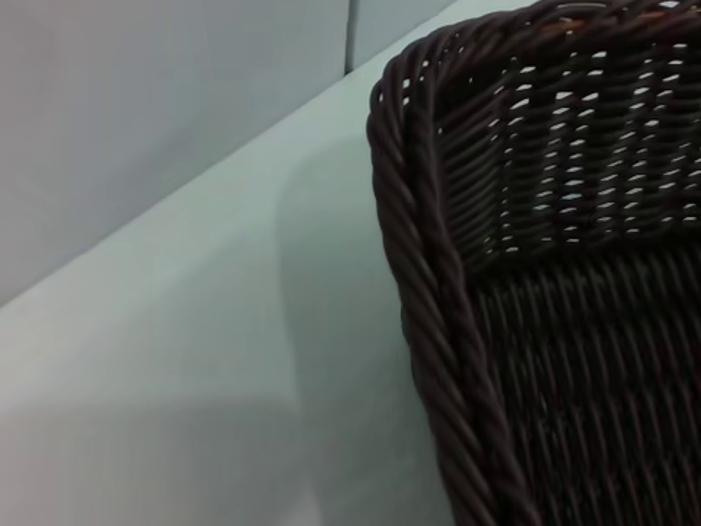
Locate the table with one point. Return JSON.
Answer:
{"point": [165, 363]}
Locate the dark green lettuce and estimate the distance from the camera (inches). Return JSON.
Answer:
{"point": null, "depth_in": null}
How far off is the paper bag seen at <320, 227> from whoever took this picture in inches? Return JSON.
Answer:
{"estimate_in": null}
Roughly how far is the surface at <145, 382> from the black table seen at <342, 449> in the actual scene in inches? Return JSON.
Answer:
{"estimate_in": null}
